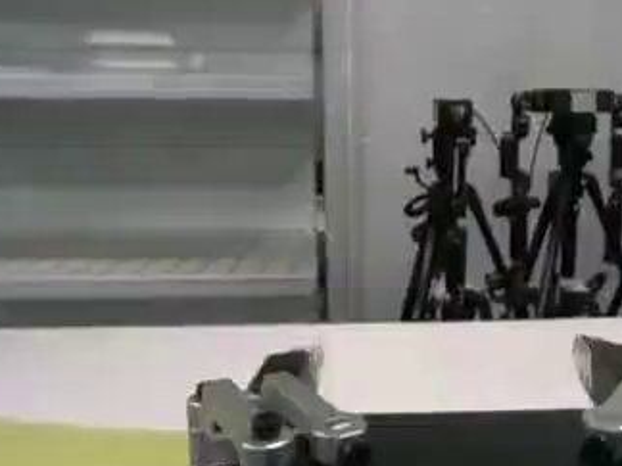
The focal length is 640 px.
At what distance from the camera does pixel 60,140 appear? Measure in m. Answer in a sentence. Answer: I'd say 1.63 metres.
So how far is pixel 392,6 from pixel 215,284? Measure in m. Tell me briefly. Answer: Around 0.90 metres.
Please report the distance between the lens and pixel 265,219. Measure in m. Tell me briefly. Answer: Somewhere near 1.62 metres.
